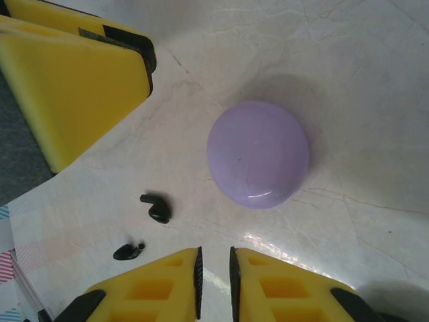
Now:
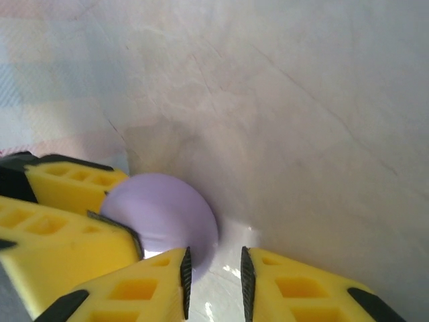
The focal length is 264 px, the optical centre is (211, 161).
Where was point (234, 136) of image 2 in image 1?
[323, 58]
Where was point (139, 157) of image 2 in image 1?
[203, 88]
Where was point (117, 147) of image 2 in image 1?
[176, 81]
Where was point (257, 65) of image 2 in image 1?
out of view
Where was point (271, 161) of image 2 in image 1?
[356, 76]
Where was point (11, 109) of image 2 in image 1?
hidden
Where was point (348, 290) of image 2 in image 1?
on the gripper
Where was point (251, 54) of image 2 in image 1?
out of view
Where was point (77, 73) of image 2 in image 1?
[143, 10]
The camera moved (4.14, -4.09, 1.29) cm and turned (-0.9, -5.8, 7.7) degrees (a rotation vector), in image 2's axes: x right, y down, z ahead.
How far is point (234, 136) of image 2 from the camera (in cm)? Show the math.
Same point in image 1: (323, 58)
Lens distortion: small
With the camera's turn undone = (323, 58) rotated by (0.9, 5.8, -7.7) degrees = (341, 31)
Shift in x = 341 - 234 = 107 px
Pixels from centre = 341 - 211 = 130 px
Depth = (focal length * move right - pixels from centre * move ahead) / shift = (264 * 4.14 - 130 * 1.29) / 107 = (1092.96 - 167.7) / 107 = 925.26 / 107 = 8.6 cm
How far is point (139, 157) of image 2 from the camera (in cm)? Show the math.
Same point in image 1: (203, 88)
Lens distortion: small
With the camera's turn undone = (203, 88) rotated by (0.9, 5.8, -7.7) degrees = (220, 83)
Shift in x = 220 - 139 = 81 px
Pixels from centre = 220 - 211 = 9 px
Depth = (focal length * move right - pixels from centre * move ahead) / shift = (264 * 4.14 - 9 * 1.29) / 81 = (1092.96 - 11.61) / 81 = 1081.35 / 81 = 13.3 cm
